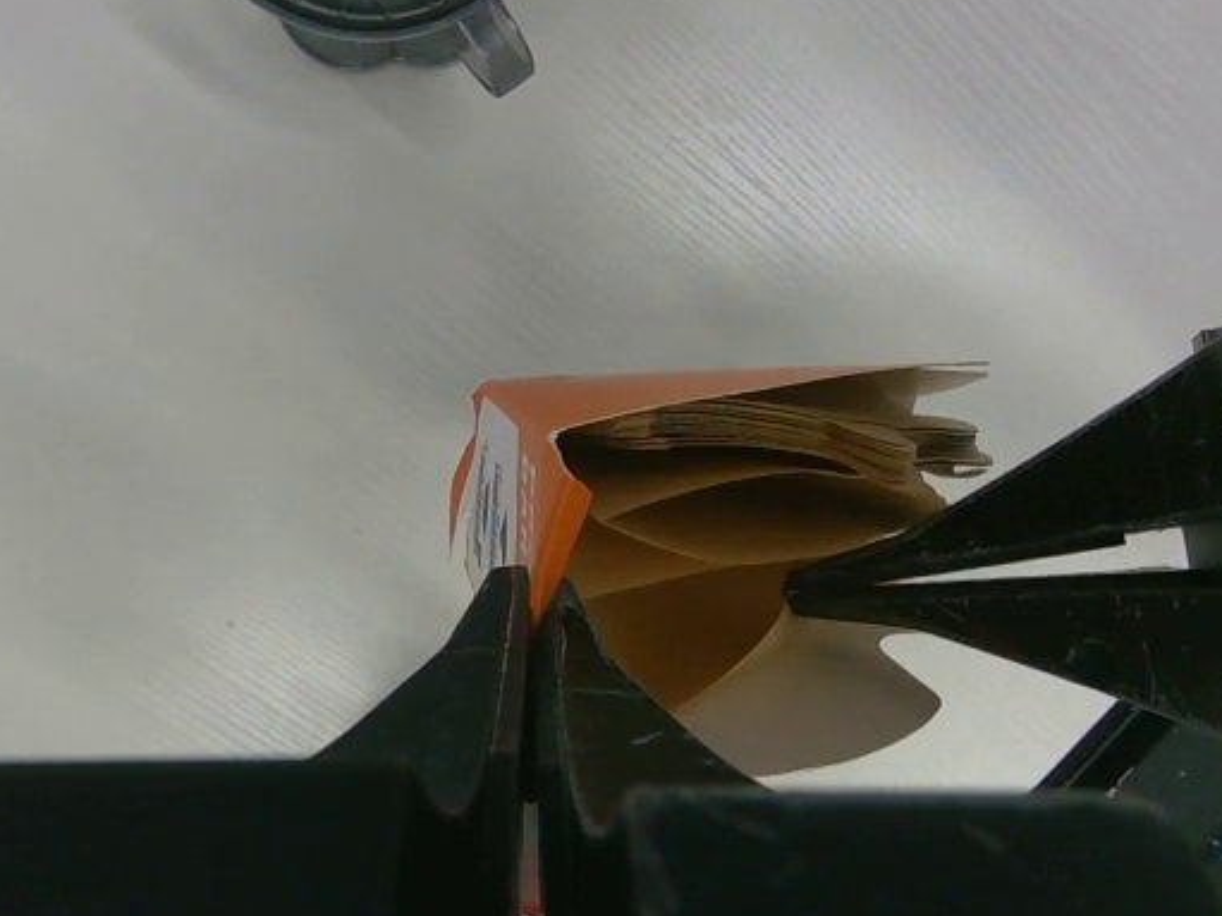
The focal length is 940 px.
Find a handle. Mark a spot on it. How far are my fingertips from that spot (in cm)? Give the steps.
Where the fingertips would meet: at (529, 602), depth ~ 14.9 cm
Handle: at (498, 56), depth ~ 25.4 cm
Forward = object depth - fingertip depth = 25.4 - 14.9 = 10.5 cm
Right of the fingertips ~ -0.8 cm
Down from the fingertips ~ -13.6 cm
Distance = sqrt(forward**2 + right**2 + down**2) = sqrt(10.5**2 + (-0.8)**2 + (-13.6)**2) = 17.2 cm
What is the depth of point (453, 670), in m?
0.101
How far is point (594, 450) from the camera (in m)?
0.161
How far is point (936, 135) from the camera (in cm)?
33.6
